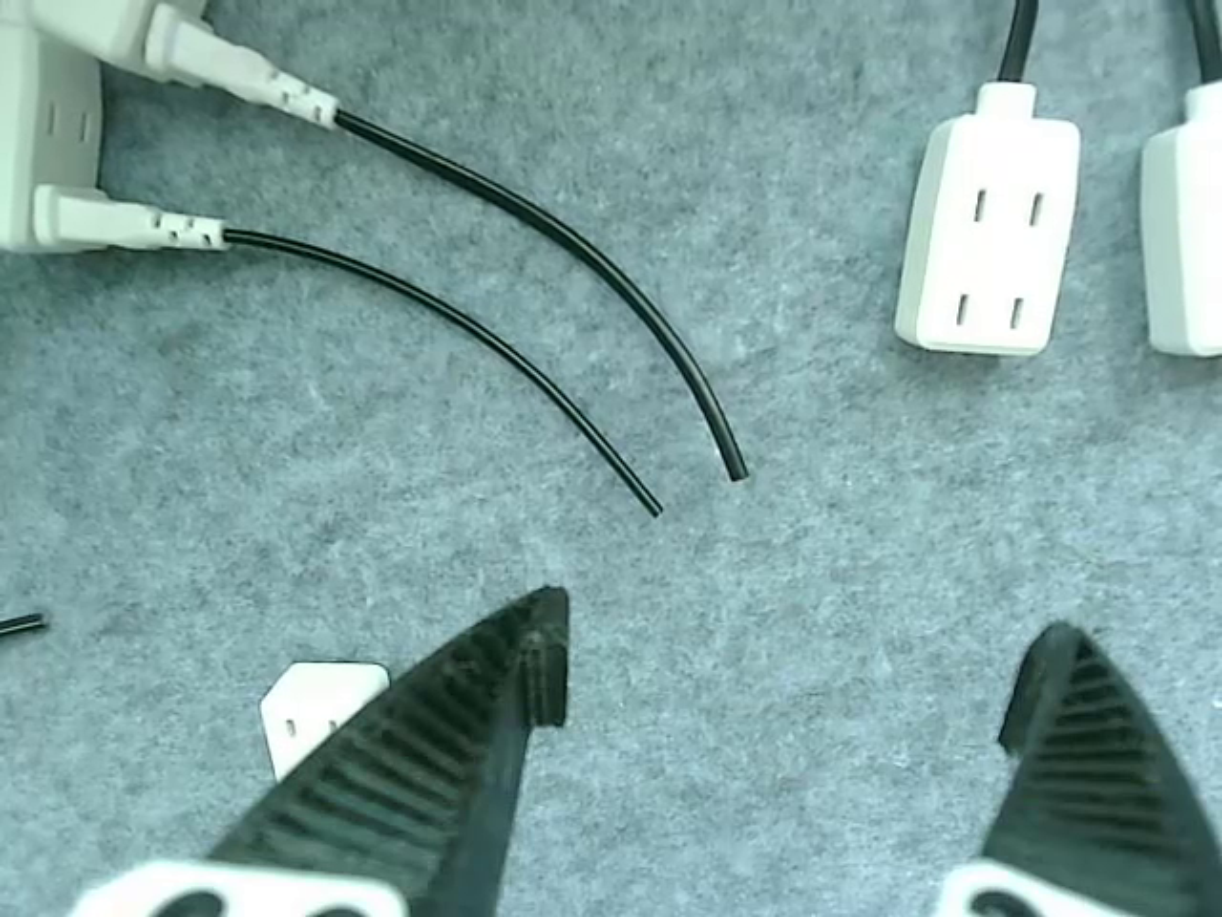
**Question:** Whats the length of the white two-outlet block at (995,205)
a: 6 centimetres
b: 9 centimetres
**Answer:** a: 6 centimetres

**Question:** For the white two-outlet block at (995,205) and the small white outlet block at (316,698), whose distance to the camera is larger?
a: the white two-outlet block
b: the small white outlet block
**Answer:** b: the small white outlet block

